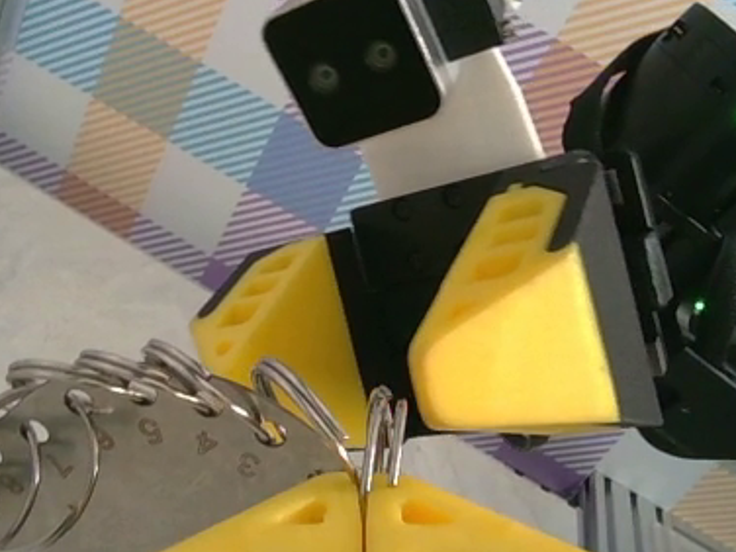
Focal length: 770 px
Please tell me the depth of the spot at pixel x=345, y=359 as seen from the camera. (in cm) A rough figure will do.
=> 20 cm
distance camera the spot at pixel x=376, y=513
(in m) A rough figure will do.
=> 0.08 m
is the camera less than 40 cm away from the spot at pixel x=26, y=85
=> No
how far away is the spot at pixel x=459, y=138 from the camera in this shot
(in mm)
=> 209 mm
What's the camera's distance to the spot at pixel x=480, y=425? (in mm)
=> 133 mm
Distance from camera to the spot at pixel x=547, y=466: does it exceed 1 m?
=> No
